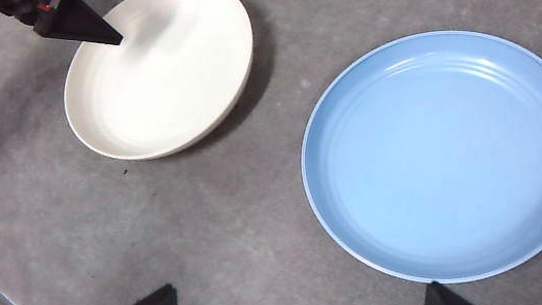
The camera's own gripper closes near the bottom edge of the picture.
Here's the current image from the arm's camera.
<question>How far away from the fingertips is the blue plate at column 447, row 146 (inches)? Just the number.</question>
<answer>10</answer>
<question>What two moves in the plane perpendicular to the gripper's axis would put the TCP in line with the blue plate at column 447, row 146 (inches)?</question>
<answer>right: 4 and down: 1</answer>
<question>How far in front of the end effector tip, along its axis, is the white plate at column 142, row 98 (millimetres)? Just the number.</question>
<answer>360</answer>
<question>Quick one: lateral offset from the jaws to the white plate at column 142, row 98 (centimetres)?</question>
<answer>left: 16</answer>
